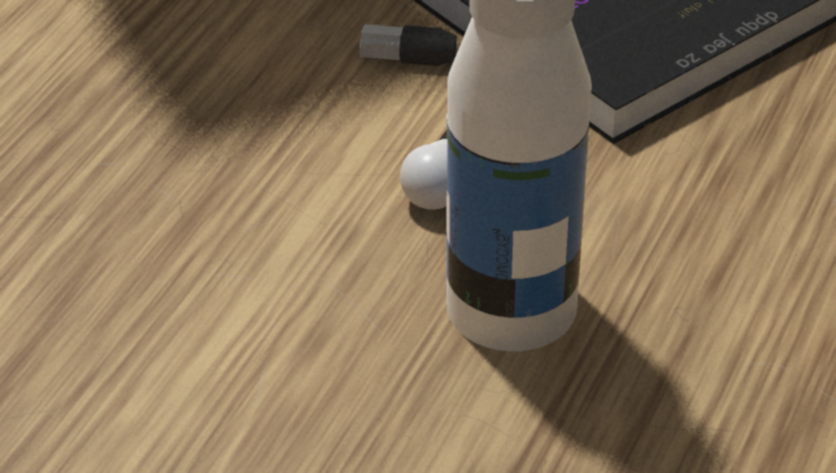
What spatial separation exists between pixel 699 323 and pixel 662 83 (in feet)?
0.348

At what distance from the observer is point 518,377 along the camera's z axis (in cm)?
62.5

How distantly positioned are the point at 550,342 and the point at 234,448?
107 mm

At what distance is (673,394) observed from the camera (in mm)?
619

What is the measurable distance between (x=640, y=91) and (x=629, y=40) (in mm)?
30

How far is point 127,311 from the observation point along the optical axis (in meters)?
0.648

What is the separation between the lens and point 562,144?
0.581m

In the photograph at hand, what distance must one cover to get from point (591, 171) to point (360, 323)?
0.109 m

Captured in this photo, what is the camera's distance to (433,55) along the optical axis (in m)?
0.737

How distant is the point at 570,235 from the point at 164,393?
0.444 feet

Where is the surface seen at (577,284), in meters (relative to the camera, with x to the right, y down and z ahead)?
(0.051, 0.015, 0.634)

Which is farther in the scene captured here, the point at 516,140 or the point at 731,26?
the point at 731,26

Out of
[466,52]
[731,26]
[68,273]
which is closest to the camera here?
[466,52]

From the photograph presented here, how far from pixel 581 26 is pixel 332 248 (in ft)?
0.449

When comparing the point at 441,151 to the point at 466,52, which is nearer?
the point at 466,52

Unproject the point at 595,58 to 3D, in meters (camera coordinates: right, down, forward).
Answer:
(0.064, -0.064, 0.720)

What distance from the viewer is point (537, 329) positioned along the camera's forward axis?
0.629 meters

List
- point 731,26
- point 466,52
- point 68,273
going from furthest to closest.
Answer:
point 731,26 → point 68,273 → point 466,52

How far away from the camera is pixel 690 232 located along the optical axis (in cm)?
67.5

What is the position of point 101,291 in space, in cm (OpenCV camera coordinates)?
(-10.4, 1.8, 65.5)

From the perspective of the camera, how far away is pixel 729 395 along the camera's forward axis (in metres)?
0.619

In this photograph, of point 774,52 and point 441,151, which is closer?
point 441,151

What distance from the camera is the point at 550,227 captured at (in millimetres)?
601
